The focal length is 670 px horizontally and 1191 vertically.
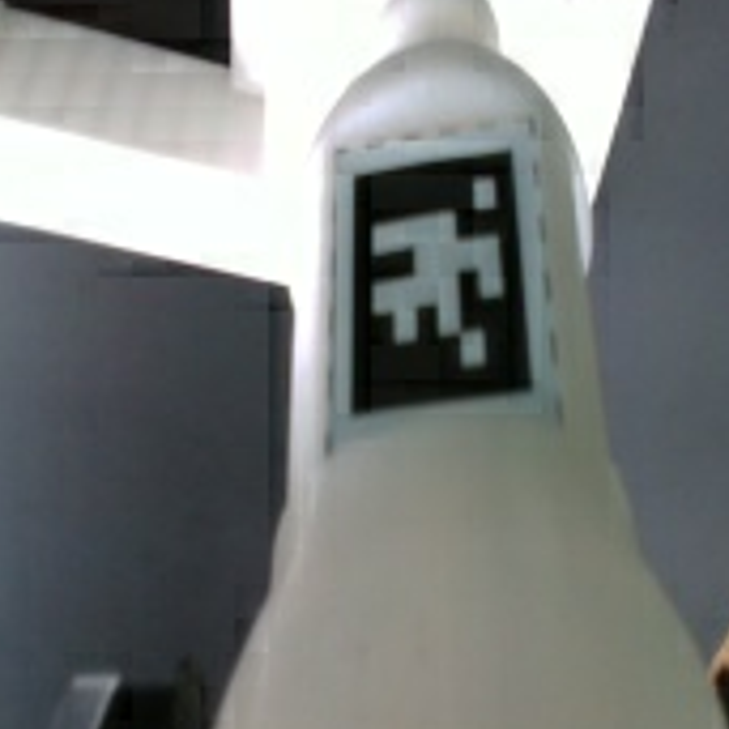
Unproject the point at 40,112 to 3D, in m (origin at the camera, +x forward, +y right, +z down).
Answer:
(0.191, -0.088, -0.039)

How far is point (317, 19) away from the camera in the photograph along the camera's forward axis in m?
0.18

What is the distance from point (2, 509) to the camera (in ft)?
0.99

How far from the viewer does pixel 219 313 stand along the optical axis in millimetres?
255

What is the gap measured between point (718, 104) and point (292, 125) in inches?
5.45

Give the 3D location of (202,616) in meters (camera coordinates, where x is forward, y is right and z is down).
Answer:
(0.336, -0.079, 0.069)

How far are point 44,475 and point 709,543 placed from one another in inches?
11.74

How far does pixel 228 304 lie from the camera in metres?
0.25

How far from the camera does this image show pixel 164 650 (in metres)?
0.35

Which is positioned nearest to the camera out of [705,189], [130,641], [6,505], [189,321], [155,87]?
[155,87]

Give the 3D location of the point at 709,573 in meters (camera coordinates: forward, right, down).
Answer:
(0.319, 0.169, 0.058)

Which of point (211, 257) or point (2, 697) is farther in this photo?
point (2, 697)

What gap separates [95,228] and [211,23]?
48 millimetres

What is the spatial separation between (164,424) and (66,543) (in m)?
0.07

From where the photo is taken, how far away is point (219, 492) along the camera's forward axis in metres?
0.30

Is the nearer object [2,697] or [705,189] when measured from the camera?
[705,189]

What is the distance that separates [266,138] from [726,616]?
278 mm

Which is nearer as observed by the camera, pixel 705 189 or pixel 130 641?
pixel 705 189

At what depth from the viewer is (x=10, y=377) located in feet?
0.89

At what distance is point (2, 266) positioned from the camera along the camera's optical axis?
248 millimetres

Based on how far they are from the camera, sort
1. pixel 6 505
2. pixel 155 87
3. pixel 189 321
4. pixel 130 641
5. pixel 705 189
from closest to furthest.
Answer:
1. pixel 155 87
2. pixel 705 189
3. pixel 189 321
4. pixel 6 505
5. pixel 130 641

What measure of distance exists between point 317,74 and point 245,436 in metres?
0.12

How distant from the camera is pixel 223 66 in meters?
0.21
